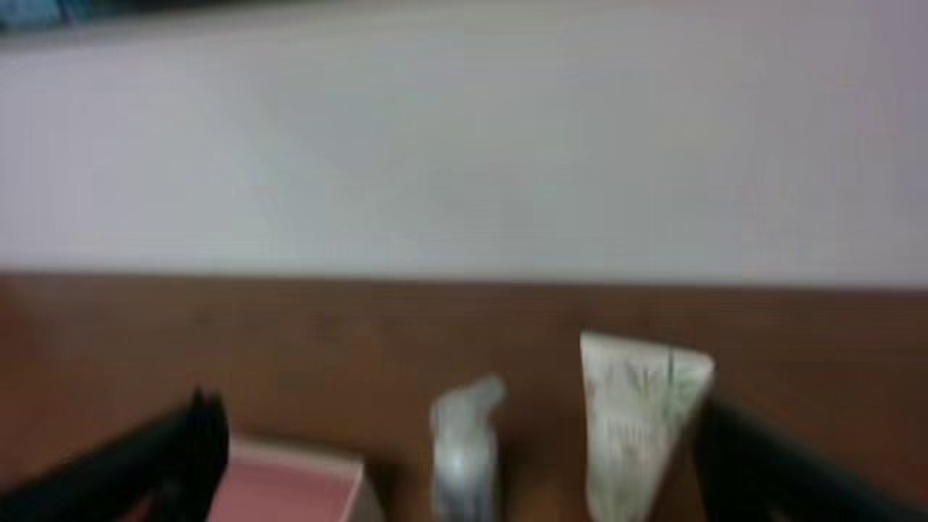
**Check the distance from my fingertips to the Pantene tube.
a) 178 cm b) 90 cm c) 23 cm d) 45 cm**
c

